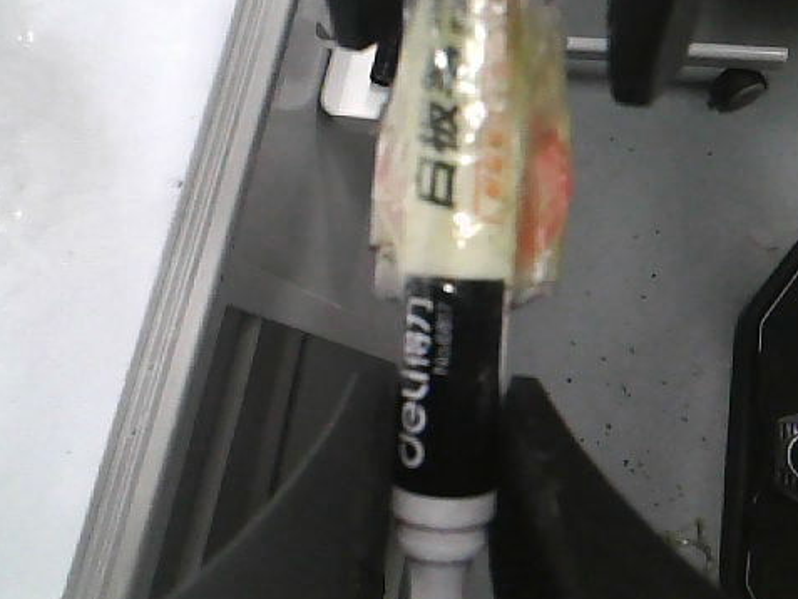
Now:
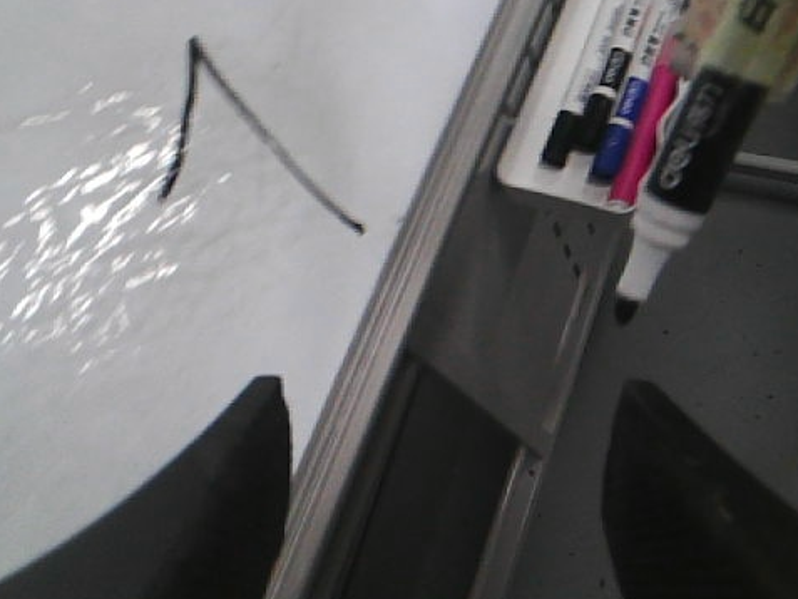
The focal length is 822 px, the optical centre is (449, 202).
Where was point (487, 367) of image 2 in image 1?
[349, 309]
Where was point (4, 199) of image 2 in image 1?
out of view
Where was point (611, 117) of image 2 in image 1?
hidden
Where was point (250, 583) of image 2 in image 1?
on the gripper
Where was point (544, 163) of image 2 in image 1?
[374, 86]
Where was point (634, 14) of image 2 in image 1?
out of view
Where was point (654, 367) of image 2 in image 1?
hidden
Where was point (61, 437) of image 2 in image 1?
out of view
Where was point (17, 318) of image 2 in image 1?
out of view
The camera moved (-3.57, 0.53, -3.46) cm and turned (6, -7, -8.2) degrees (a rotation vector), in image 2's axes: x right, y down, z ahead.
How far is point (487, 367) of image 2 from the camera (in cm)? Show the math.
Same point in image 1: (349, 309)
Lens distortion: small
Corrected for the turn = (349, 309) rotated by (-6, 7, 8.2) degrees = (428, 388)
Disparity in x = 428 - 487 = -59 px
Pixels from centre = 428 - 449 = -21 px
Depth = (focal length * move right - pixels from centre * move ahead) / disparity = (822 * (-3.57) - (-21) * (-3.46)) / (-59) = (-2934.54 - 72.66) / (-59) = -3007.2 / (-59) = 51.0 cm
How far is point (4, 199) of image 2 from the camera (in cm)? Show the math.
Same point in image 1: out of view, so can't triangulate
Estimated depth ≈ 24.3 cm
